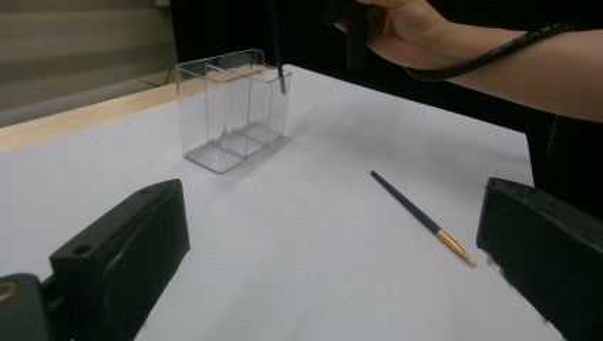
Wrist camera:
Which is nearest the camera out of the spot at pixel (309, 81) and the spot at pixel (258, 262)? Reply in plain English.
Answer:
Between the spot at pixel (258, 262) and the spot at pixel (309, 81), the nearer to the camera turns out to be the spot at pixel (258, 262).
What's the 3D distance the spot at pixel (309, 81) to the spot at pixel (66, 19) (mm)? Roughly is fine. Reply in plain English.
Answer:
The vector from the spot at pixel (309, 81) to the spot at pixel (66, 19) has a length of 1251 millimetres.
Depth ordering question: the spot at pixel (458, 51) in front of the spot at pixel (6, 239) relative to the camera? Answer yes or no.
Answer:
no
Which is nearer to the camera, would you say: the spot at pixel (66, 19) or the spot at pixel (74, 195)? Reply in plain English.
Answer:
Comparing the spot at pixel (66, 19) with the spot at pixel (74, 195), the nearer to the camera is the spot at pixel (74, 195).
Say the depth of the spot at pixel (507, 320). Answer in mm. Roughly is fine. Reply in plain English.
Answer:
The distance from the camera to the spot at pixel (507, 320) comes out to 226 millimetres.
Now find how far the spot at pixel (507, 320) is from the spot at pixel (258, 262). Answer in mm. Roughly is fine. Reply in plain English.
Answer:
distance from the spot at pixel (258, 262) to the spot at pixel (507, 320) is roughly 190 millimetres
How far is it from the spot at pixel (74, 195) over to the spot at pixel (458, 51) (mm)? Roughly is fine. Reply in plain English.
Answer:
A straight line from the spot at pixel (74, 195) to the spot at pixel (458, 51) would be 398 millimetres long.
